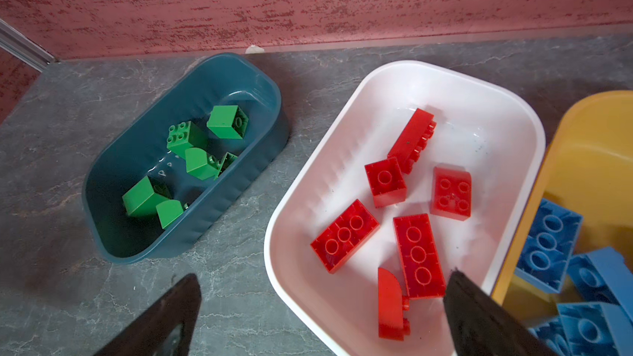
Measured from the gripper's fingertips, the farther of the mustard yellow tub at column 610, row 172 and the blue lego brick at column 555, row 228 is the mustard yellow tub.
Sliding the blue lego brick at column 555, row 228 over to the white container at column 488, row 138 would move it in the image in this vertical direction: up.
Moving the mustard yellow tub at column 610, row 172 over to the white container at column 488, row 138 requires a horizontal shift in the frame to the left.
